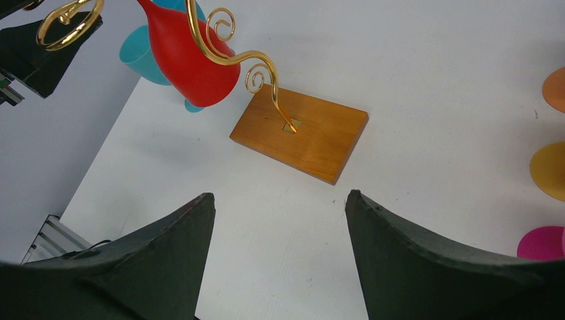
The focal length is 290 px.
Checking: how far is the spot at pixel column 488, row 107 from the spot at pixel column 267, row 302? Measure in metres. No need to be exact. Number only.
0.40
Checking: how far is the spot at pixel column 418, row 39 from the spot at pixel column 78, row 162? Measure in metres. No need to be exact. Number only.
0.79
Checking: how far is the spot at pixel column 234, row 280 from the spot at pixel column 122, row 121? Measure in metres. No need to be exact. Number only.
0.51
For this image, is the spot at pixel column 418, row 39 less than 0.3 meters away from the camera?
nope
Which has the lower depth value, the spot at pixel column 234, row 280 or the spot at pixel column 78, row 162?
spot at pixel column 234, row 280
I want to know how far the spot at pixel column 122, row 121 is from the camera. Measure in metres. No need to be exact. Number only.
0.71
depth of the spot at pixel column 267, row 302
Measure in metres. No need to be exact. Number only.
0.40
